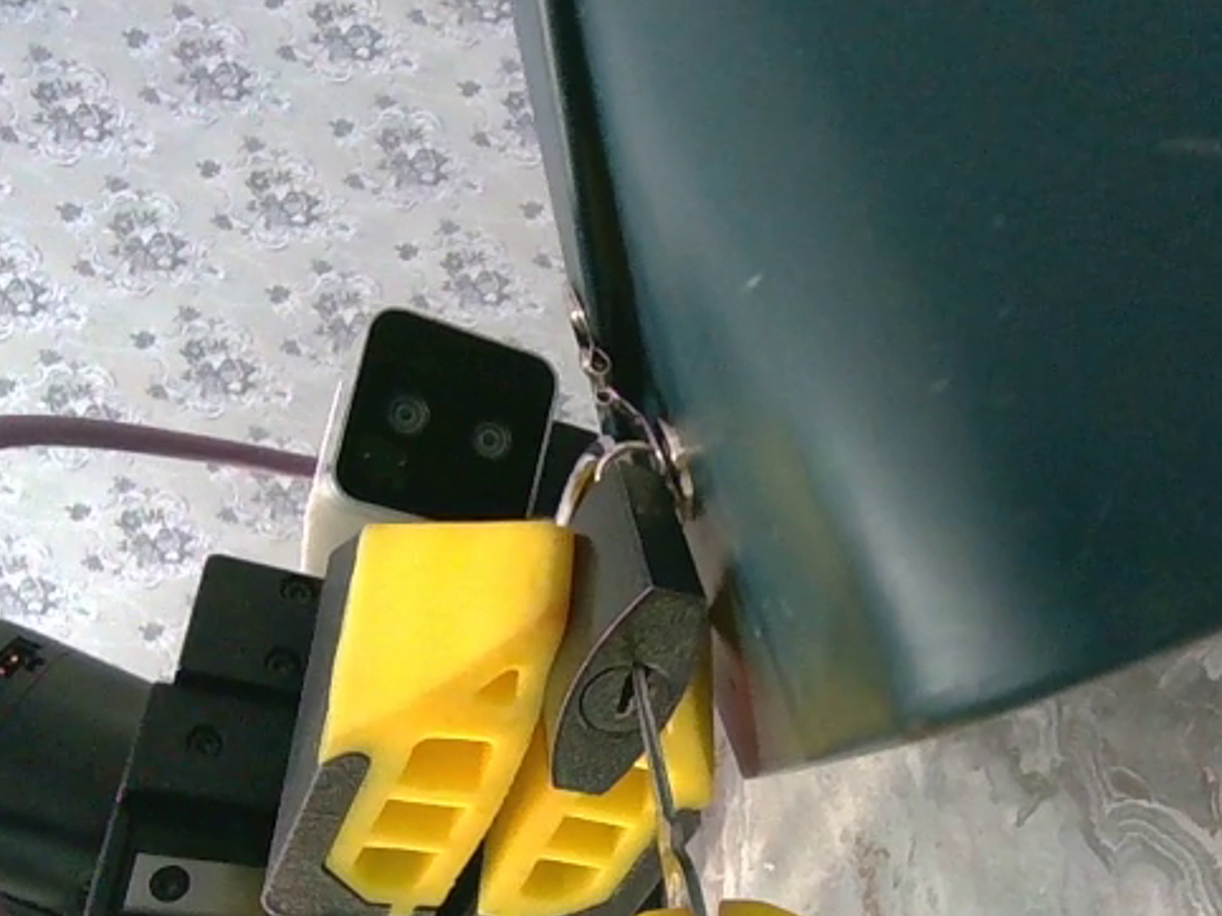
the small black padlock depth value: 108 mm
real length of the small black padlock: 40 mm
